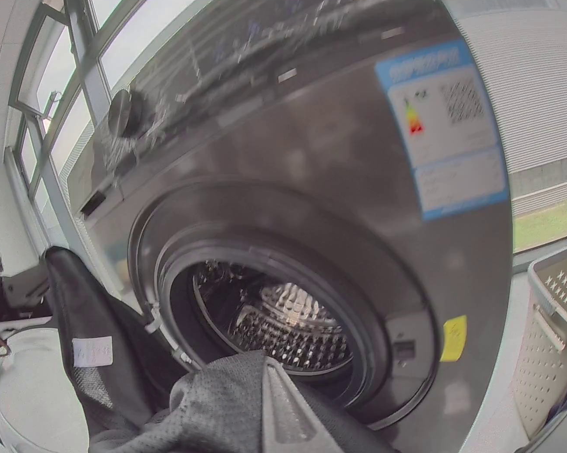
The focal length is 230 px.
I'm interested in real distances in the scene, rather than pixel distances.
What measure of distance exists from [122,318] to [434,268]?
0.43 metres

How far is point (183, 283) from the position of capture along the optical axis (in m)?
0.33

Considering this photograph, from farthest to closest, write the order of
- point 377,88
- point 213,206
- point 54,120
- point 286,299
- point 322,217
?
point 54,120 > point 286,299 > point 213,206 > point 322,217 > point 377,88

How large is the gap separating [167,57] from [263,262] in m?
0.22

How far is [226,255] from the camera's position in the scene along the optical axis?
8.91 inches

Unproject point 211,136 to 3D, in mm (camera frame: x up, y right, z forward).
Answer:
(77, -59, 179)

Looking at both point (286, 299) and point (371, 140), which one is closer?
point (371, 140)

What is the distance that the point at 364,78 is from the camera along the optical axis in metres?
0.13

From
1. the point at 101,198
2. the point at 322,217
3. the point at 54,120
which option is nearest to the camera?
the point at 322,217

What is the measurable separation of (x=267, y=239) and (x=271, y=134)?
9.3cm

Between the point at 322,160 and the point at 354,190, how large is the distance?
0.103 feet

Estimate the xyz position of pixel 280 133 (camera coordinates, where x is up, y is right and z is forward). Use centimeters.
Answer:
(6.9, -0.1, 16.1)

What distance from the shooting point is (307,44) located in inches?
5.03

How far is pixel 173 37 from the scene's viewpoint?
6.35 inches

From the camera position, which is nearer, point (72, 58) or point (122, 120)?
point (122, 120)

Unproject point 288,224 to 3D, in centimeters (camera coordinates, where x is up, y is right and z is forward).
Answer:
(0.2, 0.4, 19.5)

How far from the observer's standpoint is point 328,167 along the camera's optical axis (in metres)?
0.16

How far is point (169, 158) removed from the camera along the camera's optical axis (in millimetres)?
202

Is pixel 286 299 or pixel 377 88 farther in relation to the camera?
pixel 286 299

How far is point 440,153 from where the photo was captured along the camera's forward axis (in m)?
0.13

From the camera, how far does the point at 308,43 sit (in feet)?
0.42

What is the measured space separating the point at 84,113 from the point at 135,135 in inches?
71.01

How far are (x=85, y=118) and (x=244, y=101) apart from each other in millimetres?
1912
